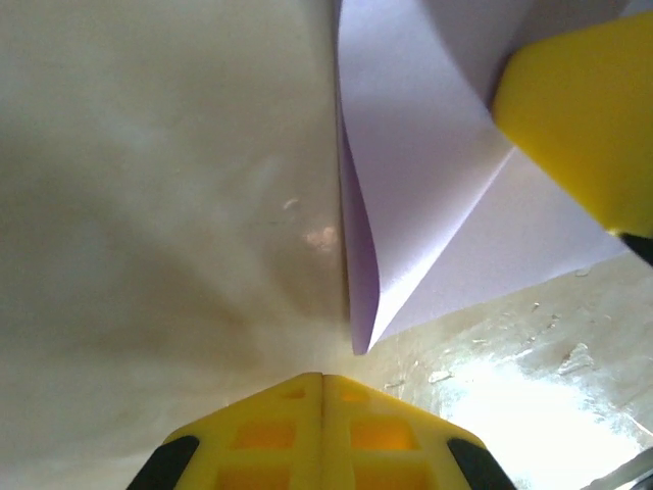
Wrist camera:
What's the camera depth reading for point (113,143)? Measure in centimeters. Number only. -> 6.0
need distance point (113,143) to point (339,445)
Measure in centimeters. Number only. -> 5.7
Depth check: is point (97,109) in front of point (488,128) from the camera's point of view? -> Yes
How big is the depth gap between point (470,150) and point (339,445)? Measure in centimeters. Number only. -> 2.5
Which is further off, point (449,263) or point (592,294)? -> point (592,294)
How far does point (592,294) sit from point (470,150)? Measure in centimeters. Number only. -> 8.0
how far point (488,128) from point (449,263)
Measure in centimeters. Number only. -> 3.2
